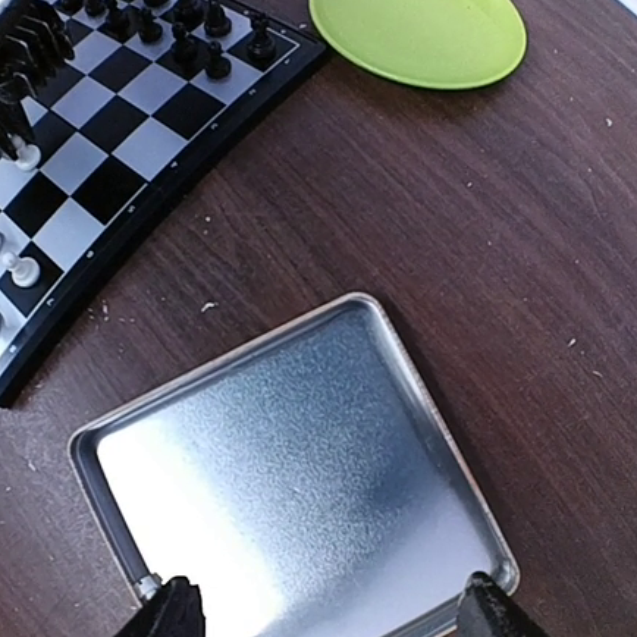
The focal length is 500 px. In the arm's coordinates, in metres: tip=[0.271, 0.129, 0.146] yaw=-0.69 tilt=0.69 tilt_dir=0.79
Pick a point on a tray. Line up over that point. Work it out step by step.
Tray: at (292, 476)
Going straight down, the gripper lands at: (309, 528)
Offset right in the image ≈ -0.008 m
Offset up in the image ≈ 0.025 m
Image right, in the arm's axes = (cos(yaw), sin(yaw)) = (cos(-0.69), sin(-0.69)) = (0.771, -0.637)
Image up, in the arm's axes = (-sin(yaw), cos(yaw)) = (0.637, 0.771)
Move = offset right × image right + offset up × image up = -0.008 × (0.771, -0.637) + 0.025 × (0.637, 0.771) = (0.010, 0.024) m
Goal = tip + move = (0.271, 0.129) + (0.010, 0.024) = (0.281, 0.153) m
Length of the move = √(0.010² + 0.024²) = 0.026 m
Lined up before moving (within 0.02 m)? 0.026 ≥ 0.02, so no
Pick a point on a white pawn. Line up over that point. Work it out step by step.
White pawn: at (25, 270)
Going straight down, the gripper lands at: (309, 528)
Offset right in the image ≈ -0.146 m
Offset up in the image ≈ 0.122 m
Image right, in the arm's axes = (cos(yaw), sin(yaw)) = (cos(-0.69), sin(-0.69)) = (0.771, -0.637)
Image up, in the arm's axes = (-sin(yaw), cos(yaw)) = (0.637, 0.771)
Move = offset right × image right + offset up × image up = -0.146 × (0.771, -0.637) + 0.122 × (0.637, 0.771) = (-0.035, 0.187) m
Goal = tip + move = (0.271, 0.129) + (-0.035, 0.187) = (0.236, 0.316) m
Length of the move = √((-0.035)² + 0.187²) = 0.190 m
Lined up before moving (within 0.02 m)? 0.190 ≥ 0.02, so no
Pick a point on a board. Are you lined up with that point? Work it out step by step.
Board: at (132, 124)
Going straight down, the gripper lands at: (309, 528)
Offset right in the image ≈ -0.100 m
Offset up in the image ≈ 0.212 m
Image right, in the arm's axes = (cos(yaw), sin(yaw)) = (cos(-0.69), sin(-0.69)) = (0.771, -0.637)
Image up, in the arm's axes = (-sin(yaw), cos(yaw)) = (0.637, 0.771)
Move = offset right × image right + offset up × image up = -0.100 × (0.771, -0.637) + 0.212 × (0.637, 0.771) = (0.058, 0.227) m
Goal = tip + move = (0.271, 0.129) + (0.058, 0.227) = (0.329, 0.356) m
Length of the move = √(0.058² + 0.227²) = 0.234 m
Lined up (within 0.02 m)? 0.234 ≥ 0.02, so no
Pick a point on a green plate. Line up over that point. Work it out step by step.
Green plate: at (449, 37)
Going straight down, the gripper lands at: (309, 528)
Offset right in the image ≈ 0.097 m
Offset up in the image ≈ 0.300 m
Image right, in the arm's axes = (cos(yaw), sin(yaw)) = (cos(-0.69), sin(-0.69)) = (0.771, -0.637)
Image up, in the arm's axes = (-sin(yaw), cos(yaw)) = (0.637, 0.771)
Move = offset right × image right + offset up × image up = 0.097 × (0.771, -0.637) + 0.300 × (0.637, 0.771) = (0.266, 0.170) m
Goal = tip + move = (0.271, 0.129) + (0.266, 0.170) = (0.537, 0.299) m
Length of the move = √(0.266² + 0.170²) = 0.316 m
Lined up before moving (within 0.02 m)? 0.316 ≥ 0.02, so no
